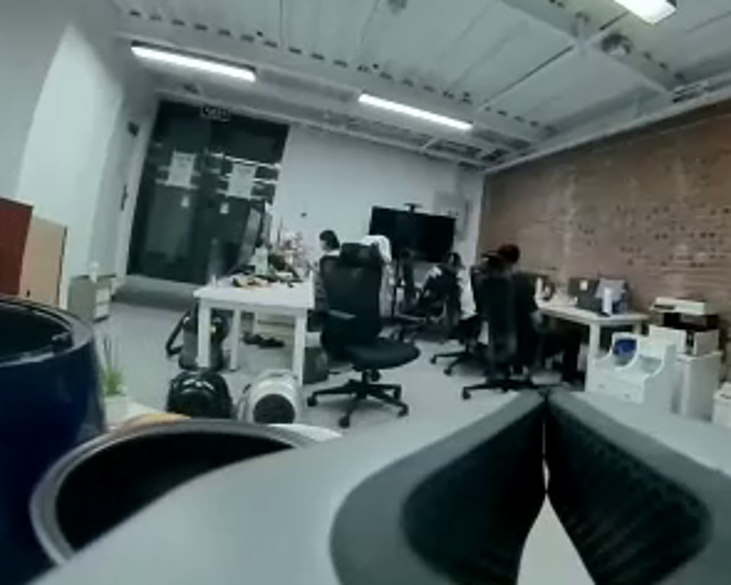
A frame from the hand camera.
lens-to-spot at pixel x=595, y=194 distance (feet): 10.2
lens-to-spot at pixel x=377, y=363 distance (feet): 7.9
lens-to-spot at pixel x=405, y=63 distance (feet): 10.7
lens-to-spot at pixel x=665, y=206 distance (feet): 7.4
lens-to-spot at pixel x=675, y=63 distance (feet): 6.1
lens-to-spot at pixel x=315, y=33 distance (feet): 10.1
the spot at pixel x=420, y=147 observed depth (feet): 16.0
